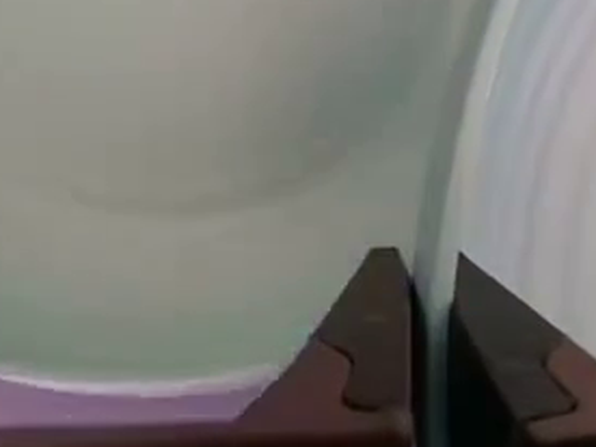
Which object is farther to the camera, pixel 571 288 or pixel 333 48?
pixel 333 48

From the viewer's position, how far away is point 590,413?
6.0 cm

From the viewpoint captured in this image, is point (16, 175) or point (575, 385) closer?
point (575, 385)

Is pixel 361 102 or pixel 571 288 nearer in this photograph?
pixel 571 288

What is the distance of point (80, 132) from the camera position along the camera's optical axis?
0.177 meters

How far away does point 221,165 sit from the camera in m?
0.183

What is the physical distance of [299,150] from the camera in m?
0.187

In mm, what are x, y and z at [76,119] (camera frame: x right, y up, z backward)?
(-55, 26, -177)

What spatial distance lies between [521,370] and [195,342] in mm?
119

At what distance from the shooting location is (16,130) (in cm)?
17.4

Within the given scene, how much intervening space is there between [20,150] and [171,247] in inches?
1.70

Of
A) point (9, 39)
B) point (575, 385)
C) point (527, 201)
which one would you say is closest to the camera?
point (575, 385)

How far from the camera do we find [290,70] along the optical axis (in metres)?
0.187

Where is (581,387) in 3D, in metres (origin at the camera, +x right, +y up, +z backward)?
(0.027, -0.015, -0.065)

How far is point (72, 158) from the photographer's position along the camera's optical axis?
0.579ft

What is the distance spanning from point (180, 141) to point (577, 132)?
3.88 inches

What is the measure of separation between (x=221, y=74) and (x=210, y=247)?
45 millimetres

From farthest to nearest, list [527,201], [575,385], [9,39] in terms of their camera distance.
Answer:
[9,39]
[527,201]
[575,385]

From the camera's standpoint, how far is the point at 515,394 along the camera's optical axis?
6.5cm

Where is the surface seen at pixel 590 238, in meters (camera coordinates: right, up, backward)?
(0.056, -0.003, -0.130)

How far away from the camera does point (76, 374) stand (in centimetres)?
17.1

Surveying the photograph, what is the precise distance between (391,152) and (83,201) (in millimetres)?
81

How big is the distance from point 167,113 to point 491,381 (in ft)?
0.428
